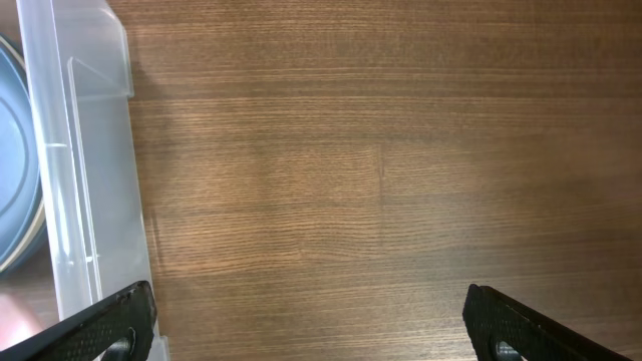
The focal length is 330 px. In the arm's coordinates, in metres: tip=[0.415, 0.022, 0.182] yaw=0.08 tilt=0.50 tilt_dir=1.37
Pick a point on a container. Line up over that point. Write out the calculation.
Container: pixel (72, 31)
Where the gripper would land: (286, 229)
Offset right in the picture ≈ -0.115 m
Offset up in the picture ≈ 0.114 m
Picture right, in the arm's axes = (cos(yaw), sin(yaw)) = (cos(0.08), sin(0.08)) = (0.997, 0.080)
Picture up, in the arm's axes = (-sin(yaw), cos(yaw)) = (-0.080, 0.997)
Move = offset right * picture right + offset up * picture up = -0.115 * (0.997, 0.080) + 0.114 * (-0.080, 0.997) = (-0.124, 0.104) m
Target = tip + move = (0.415, 0.022) + (-0.124, 0.104) = (0.291, 0.126) m
Length of the move = sqrt((-0.124)^2 + 0.104^2) = 0.162 m
Lined up already (within 0.02 m)? 0.162 >= 0.02, so no
